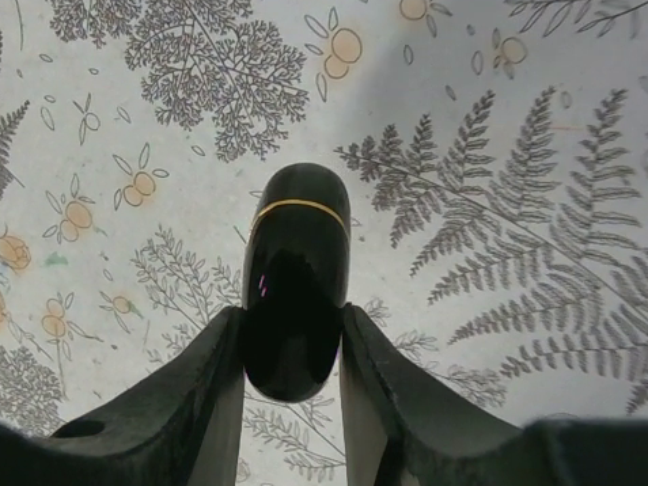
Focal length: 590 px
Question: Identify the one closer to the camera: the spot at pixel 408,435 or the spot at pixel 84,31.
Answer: the spot at pixel 408,435

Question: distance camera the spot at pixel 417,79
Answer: 19.3 cm

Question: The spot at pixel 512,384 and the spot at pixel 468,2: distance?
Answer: 13.6 cm

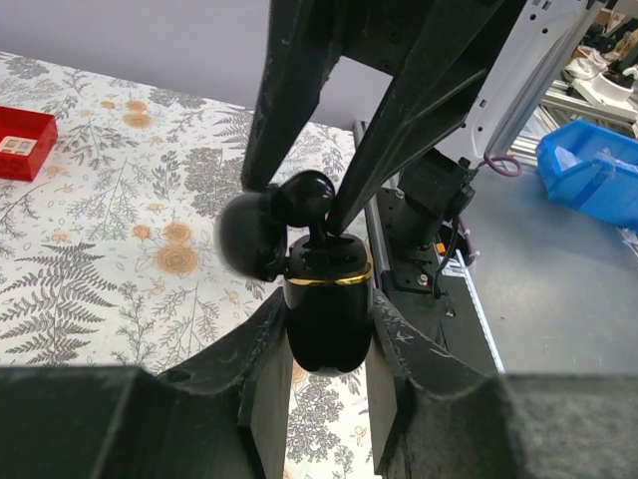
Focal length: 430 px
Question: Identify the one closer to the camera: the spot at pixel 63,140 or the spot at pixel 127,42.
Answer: the spot at pixel 63,140

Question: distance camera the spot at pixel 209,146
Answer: 64.5 cm

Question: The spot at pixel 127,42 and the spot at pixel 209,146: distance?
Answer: 24.4 cm

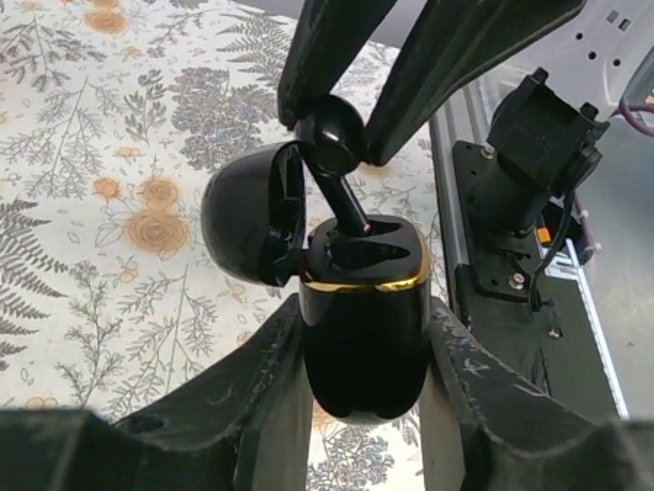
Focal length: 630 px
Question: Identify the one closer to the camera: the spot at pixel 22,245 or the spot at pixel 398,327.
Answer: the spot at pixel 398,327

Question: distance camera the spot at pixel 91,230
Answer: 46.3 cm

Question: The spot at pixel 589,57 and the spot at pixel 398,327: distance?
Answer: 42.5 cm

